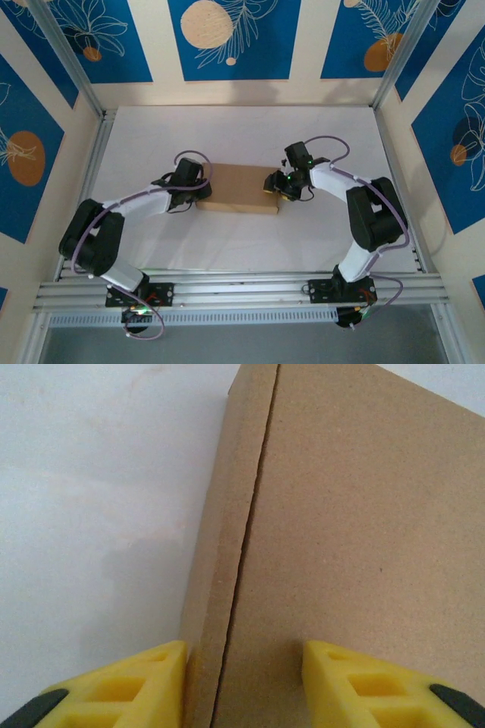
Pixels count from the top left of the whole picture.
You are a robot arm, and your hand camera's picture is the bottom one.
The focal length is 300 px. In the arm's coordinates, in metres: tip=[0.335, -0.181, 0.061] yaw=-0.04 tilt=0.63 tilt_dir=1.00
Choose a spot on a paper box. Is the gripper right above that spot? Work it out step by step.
Paper box: pixel (364, 516)
Spot straight below the gripper: (247, 656)
Gap right in the image ~ 0.040 m
Gap up in the image ~ 0.045 m
Image right, in the arm's axes = (cos(yaw), sin(yaw)) = (cos(-0.04), sin(-0.04)) = (0.999, -0.040)
Image up, in the arm's axes = (-sin(yaw), cos(yaw)) = (0.040, 0.999)
Move = gap right * image right + gap up * image up = 0.040 * (0.999, -0.040) + 0.045 * (0.040, 0.999) = (0.042, 0.043) m
Target = tip + move = (0.335, -0.181) + (0.042, 0.043) = (0.377, -0.138) m
Length of the move = sqrt(0.042**2 + 0.043**2) = 0.060 m
Lined up (within 0.02 m)? 0.060 >= 0.02, so no
